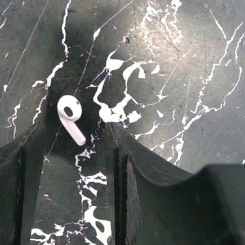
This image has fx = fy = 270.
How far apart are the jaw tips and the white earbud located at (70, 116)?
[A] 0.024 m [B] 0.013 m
B
